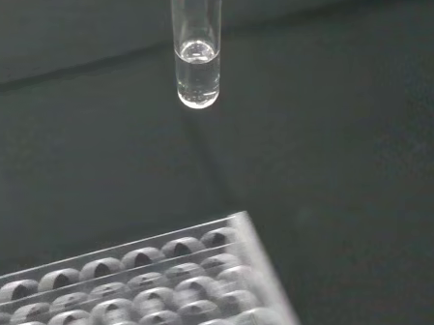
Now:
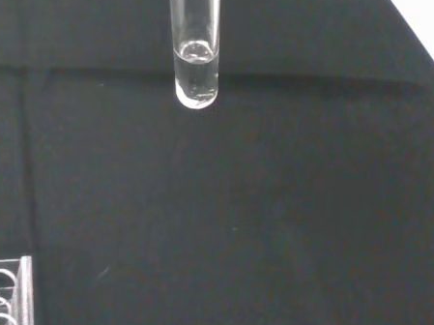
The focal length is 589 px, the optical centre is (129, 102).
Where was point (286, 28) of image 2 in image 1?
out of view
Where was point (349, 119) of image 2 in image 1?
out of view
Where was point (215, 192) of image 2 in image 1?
[398, 112]
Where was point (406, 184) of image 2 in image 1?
out of view
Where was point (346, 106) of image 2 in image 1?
out of view
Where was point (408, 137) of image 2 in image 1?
out of view
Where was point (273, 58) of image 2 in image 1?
out of view
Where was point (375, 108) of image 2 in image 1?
out of view
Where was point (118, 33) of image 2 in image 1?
out of view
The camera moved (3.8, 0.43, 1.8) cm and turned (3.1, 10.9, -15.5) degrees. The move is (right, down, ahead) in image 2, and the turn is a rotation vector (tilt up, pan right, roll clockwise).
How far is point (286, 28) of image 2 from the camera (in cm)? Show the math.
Same point in image 1: out of view, so can't triangulate
Depth ≈ 67.6 cm
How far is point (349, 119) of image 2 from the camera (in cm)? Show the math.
Same point in image 1: out of view, so can't triangulate
Depth ≈ 59.6 cm
